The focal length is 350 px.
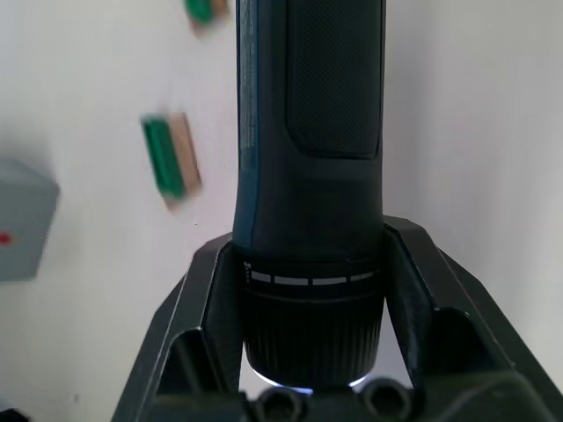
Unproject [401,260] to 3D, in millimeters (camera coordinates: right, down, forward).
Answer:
(25, 11, 73)

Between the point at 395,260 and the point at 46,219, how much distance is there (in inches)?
9.54

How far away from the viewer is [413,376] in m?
0.07

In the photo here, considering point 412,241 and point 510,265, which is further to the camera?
point 510,265

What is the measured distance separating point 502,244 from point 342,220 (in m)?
0.10

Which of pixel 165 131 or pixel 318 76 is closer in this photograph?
pixel 318 76

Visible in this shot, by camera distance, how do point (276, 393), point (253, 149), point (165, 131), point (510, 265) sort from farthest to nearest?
point (165, 131) → point (510, 265) → point (253, 149) → point (276, 393)

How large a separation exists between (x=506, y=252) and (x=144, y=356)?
0.439ft

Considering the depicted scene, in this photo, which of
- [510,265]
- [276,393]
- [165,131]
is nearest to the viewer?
[276,393]

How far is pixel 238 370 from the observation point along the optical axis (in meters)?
0.07

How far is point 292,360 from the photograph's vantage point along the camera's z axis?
0.266 ft

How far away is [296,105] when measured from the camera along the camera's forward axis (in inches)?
2.78

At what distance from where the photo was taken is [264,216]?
75 mm

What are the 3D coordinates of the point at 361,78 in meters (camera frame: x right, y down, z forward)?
(0.017, -0.028, 0.073)

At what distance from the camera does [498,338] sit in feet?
0.19

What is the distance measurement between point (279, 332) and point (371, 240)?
3.0 centimetres

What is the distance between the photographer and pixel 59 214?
9.13 inches

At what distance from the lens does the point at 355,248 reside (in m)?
0.07

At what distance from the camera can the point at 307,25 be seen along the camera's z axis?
6.8cm

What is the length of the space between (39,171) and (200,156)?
0.14 metres

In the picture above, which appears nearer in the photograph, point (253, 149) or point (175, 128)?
point (253, 149)

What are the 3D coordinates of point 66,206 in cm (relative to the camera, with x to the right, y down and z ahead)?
(-14.7, -0.2, 22.9)

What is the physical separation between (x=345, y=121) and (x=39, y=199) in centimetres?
23.1
